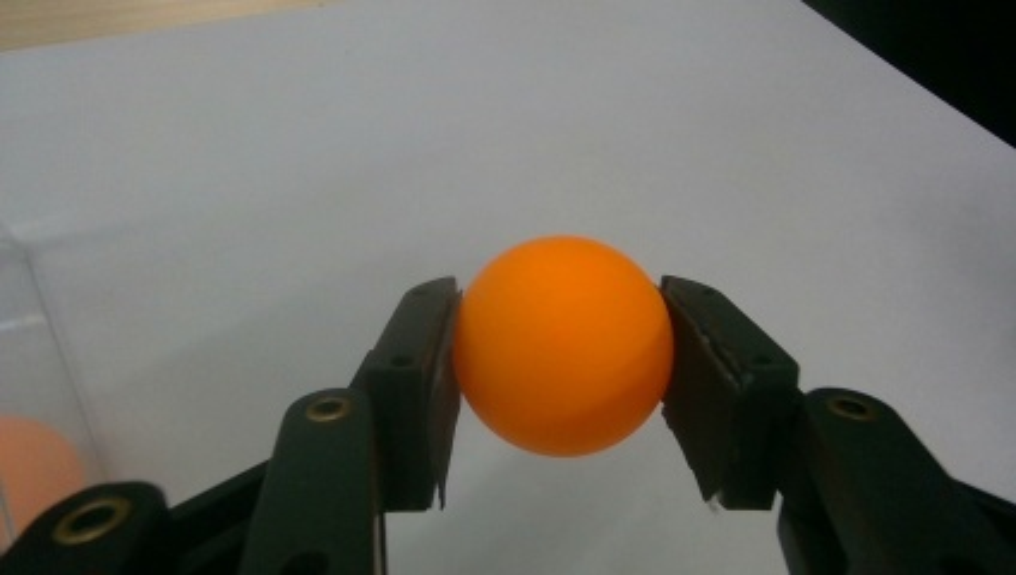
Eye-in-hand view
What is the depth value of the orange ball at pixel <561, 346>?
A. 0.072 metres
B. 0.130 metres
A
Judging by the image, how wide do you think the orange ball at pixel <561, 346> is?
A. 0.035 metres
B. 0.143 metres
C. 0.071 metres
A
